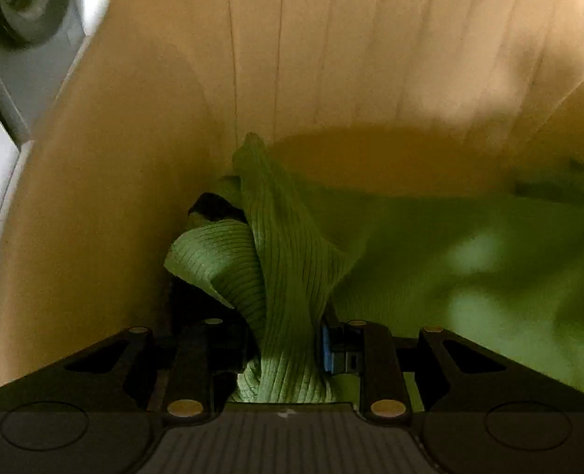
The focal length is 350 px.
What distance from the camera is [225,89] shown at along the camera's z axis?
0.28 metres

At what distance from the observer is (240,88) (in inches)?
11.46

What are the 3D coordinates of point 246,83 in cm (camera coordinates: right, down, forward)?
(-4.1, -13.7, 29.0)

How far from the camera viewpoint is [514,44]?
272 millimetres

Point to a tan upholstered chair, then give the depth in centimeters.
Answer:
(354,34), 28.4 centimeters

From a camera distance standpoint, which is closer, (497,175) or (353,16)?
(353,16)

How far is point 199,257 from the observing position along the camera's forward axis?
0.14 m

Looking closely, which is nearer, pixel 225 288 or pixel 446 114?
pixel 225 288

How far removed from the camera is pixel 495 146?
0.36 metres

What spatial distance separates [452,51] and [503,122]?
0.11 metres

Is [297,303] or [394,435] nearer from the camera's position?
[394,435]

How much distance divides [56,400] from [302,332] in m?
0.09

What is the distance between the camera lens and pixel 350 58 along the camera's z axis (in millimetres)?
306

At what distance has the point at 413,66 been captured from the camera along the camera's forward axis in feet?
1.04

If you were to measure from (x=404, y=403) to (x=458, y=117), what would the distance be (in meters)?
0.38

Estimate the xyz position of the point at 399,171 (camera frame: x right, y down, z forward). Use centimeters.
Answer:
(11.7, -7.1, 36.2)

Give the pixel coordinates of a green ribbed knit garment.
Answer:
(447, 262)

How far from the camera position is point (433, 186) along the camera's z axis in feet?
1.18

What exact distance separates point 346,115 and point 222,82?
14.2cm
